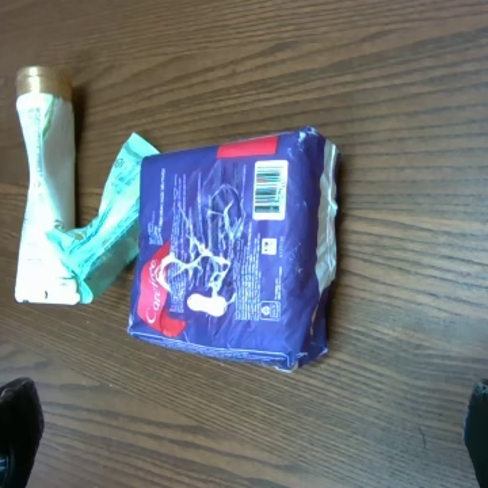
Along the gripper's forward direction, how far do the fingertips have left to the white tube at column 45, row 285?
Around 9.3 in to go.
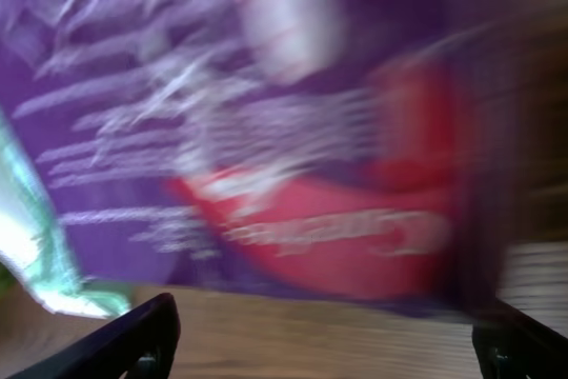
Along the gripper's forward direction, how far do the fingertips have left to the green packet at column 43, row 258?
Around 2.3 in to go.
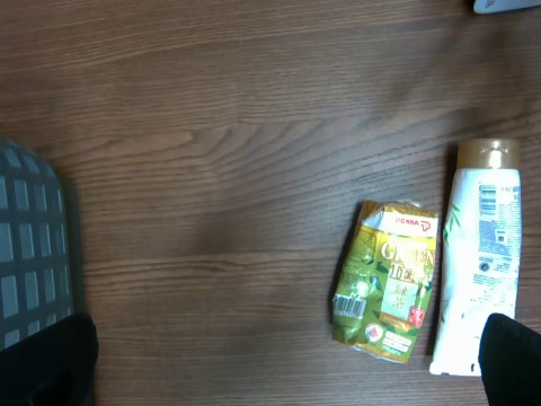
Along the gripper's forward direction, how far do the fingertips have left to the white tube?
Around 7.7 in to go.
